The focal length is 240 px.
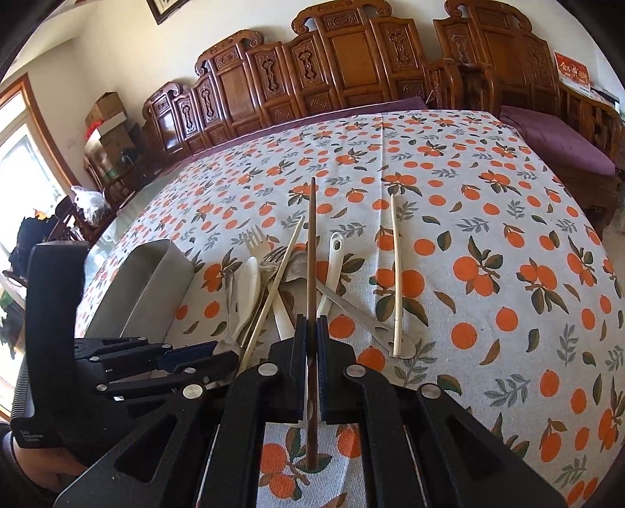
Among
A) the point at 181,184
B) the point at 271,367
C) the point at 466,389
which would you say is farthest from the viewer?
the point at 181,184

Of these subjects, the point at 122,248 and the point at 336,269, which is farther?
the point at 122,248

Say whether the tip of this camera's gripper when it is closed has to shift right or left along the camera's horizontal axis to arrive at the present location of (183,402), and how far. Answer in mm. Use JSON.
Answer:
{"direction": "left", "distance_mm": 41}

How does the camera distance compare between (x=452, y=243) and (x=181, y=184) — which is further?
(x=181, y=184)

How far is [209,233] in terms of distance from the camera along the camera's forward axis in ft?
1.154

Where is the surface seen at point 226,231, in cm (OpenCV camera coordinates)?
(-12.5, -4.7, 33.7)

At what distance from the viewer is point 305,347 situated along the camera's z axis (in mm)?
98

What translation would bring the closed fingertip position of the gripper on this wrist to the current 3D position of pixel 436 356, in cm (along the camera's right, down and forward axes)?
(8.8, 2.9, 1.6)

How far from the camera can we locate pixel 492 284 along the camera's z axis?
0.527 ft

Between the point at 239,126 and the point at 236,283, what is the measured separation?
138.7 cm

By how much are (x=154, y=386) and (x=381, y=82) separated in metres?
1.314

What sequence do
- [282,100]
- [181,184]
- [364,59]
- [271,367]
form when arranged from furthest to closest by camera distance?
1. [282,100]
2. [364,59]
3. [181,184]
4. [271,367]

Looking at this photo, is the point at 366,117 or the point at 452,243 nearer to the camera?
the point at 452,243

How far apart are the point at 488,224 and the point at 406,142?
23.9cm

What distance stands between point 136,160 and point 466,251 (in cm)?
217.5

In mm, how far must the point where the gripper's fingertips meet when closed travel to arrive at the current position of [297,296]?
92

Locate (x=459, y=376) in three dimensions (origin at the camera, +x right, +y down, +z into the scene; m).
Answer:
(0.102, 0.077, 0.129)

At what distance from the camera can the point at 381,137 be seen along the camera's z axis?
1.324ft

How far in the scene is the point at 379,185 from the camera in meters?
0.297

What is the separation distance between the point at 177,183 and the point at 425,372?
31.38 inches

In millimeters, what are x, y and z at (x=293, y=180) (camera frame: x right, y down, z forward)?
(-30, -135, 376)

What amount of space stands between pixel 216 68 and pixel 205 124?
40.5cm

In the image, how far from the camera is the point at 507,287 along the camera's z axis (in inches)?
6.03

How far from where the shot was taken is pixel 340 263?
0.733ft

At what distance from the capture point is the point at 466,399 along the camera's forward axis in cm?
11.7

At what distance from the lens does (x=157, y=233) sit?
444 mm

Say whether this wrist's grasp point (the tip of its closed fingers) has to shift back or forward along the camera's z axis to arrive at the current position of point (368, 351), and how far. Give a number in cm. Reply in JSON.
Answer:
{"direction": "forward", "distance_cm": 3.6}
